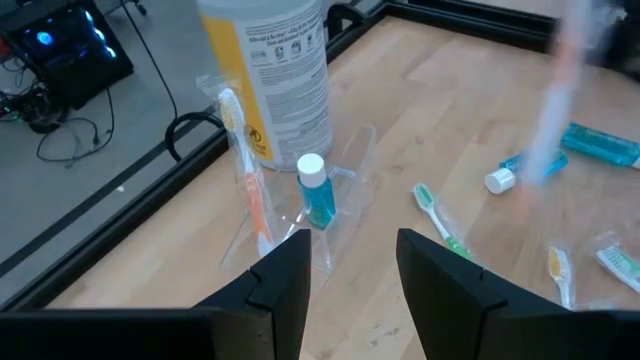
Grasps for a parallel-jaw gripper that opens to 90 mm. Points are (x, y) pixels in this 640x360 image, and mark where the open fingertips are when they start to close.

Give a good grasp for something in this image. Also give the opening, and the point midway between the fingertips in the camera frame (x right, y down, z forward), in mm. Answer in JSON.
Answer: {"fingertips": [[291, 181], [338, 192]], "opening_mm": 45, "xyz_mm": [-7, 3, 295]}

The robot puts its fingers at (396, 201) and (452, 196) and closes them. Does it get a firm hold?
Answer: Yes

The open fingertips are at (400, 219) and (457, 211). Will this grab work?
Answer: No

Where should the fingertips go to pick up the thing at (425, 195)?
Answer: [[399, 201], [449, 197]]

